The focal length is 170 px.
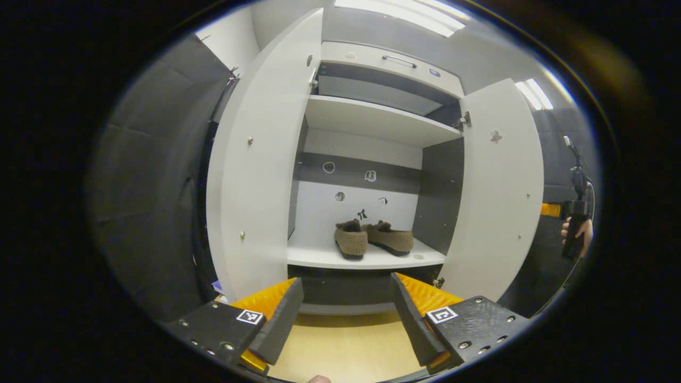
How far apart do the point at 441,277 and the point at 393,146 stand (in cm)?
58.8

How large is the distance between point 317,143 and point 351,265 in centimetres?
47.0

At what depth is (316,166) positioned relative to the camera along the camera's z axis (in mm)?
602

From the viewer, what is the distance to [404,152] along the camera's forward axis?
644 mm

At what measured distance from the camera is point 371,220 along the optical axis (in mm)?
654

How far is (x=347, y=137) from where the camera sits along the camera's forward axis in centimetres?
60.4

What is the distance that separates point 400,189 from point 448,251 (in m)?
0.339

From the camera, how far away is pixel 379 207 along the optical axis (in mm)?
655

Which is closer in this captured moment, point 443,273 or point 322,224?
point 443,273

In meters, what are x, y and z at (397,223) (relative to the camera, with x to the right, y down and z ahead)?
(0.236, 0.140, 0.675)

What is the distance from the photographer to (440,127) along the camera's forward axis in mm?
385

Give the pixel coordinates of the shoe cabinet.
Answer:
(372, 119)

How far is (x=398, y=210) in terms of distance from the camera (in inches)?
26.35

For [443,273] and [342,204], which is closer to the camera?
[443,273]

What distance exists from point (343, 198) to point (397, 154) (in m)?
0.294

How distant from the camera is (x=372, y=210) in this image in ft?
2.139

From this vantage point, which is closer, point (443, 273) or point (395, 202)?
point (443, 273)

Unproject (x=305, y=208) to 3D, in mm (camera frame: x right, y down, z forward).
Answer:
(-133, 60, 610)
